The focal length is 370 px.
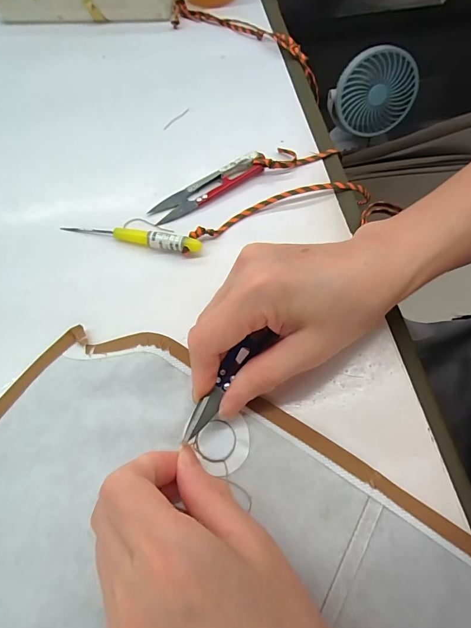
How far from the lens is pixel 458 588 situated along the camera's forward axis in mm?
177

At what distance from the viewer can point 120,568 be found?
0.144 metres

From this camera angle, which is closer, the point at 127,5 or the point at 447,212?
the point at 447,212

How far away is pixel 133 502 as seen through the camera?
0.148m

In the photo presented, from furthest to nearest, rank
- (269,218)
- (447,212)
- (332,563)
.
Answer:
(269,218)
(447,212)
(332,563)

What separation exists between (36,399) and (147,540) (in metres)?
0.120

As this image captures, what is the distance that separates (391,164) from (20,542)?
0.877 meters

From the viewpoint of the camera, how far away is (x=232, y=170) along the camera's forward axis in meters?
0.291

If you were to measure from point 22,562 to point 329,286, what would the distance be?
0.203 metres

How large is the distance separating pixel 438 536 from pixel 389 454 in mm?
41

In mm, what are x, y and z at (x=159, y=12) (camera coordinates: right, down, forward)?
(-82, -326, 378)

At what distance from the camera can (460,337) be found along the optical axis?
0.358 metres

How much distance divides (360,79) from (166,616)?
93.3 cm

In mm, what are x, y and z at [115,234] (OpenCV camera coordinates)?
(-88, -59, 267)

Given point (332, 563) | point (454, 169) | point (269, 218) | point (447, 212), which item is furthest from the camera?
point (454, 169)

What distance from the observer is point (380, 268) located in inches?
7.23

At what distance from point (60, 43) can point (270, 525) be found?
490 mm

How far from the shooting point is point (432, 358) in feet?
1.132

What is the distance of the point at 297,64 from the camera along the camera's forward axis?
352 mm

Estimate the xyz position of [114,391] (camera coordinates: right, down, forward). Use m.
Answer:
(-0.072, 0.045, 0.220)

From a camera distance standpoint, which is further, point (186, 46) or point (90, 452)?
point (186, 46)

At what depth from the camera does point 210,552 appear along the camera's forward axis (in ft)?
0.452
